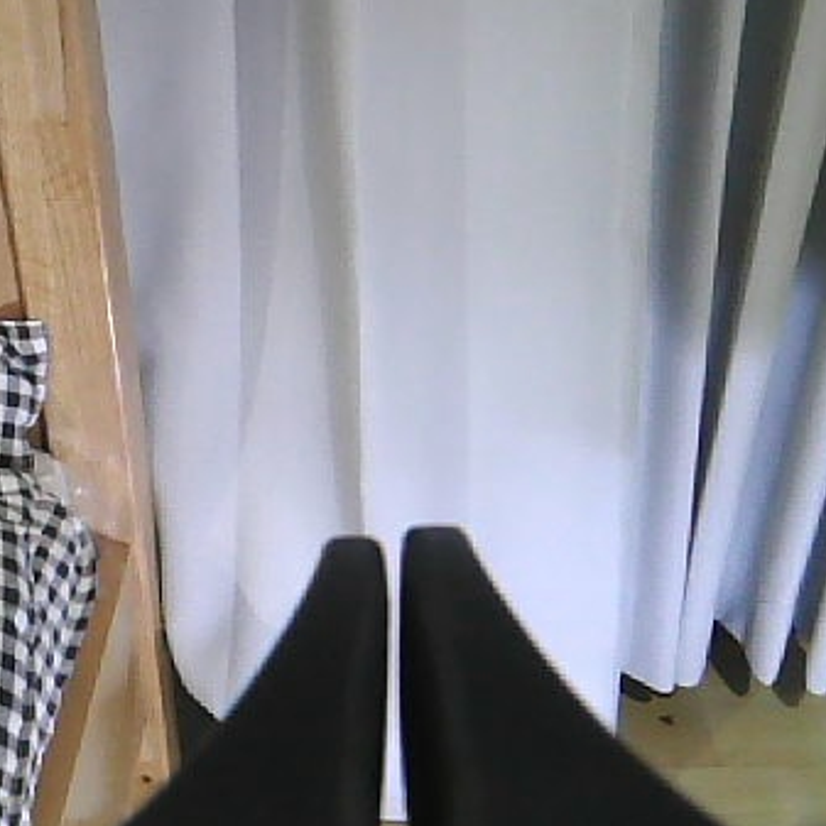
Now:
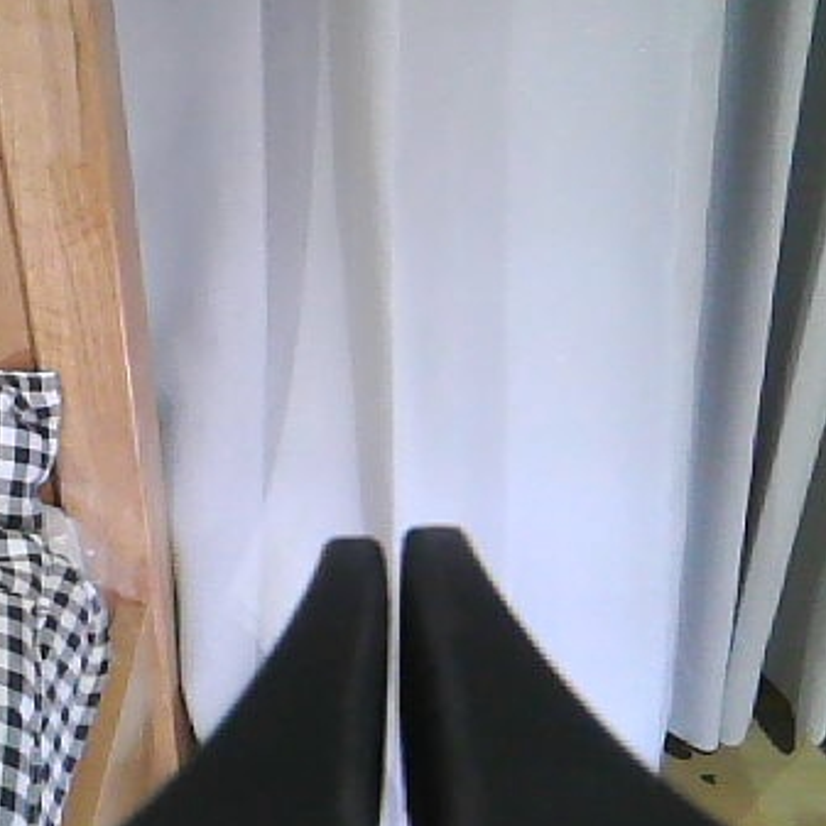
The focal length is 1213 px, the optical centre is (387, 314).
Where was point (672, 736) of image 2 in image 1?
[630, 678]
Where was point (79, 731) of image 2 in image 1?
[69, 652]
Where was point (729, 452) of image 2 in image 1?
[678, 403]
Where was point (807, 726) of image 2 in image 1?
[759, 668]
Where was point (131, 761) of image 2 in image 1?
[118, 690]
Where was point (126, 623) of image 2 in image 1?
[111, 559]
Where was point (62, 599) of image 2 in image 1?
[51, 531]
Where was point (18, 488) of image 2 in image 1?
[9, 430]
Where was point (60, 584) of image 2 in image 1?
[49, 518]
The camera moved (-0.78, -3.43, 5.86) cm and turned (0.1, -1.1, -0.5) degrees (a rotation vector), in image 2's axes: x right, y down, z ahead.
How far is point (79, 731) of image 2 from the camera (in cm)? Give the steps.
Same point in image 1: (69, 652)
Lens distortion: small
Corrected for the turn = (69, 652) rotated by (-0.1, 1.1, 0.5) degrees = (91, 650)
Disparity in y = 650 - 731 = -81 px
Pixels from centre = 650 - 314 = 336 px
Depth = (focal length * move down - pixels from centre * move ahead) / disparity = (1213 * (-3.43) - 336 * 5.86) / (-81) = (-4160.59 - 1968.96) / (-81) = -6129.55 / (-81) = 75.7 cm
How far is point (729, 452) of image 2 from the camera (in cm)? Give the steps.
Same point in image 1: (678, 403)
Lens distortion: small
Corrected for the turn = (678, 403) rotated by (-0.1, 1.1, 0.5) degrees = (702, 408)
Disparity in y = 408 - 452 = -44 px
Pixels from centre = 408 - 314 = 94 px
Depth = (focal length * move down - pixels from centre * move ahead) / disparity = (1213 * (-3.43) - 94 * 5.86) / (-44) = (-4160.59 - 550.84) / (-44) = -4711.43 / (-44) = 107.1 cm
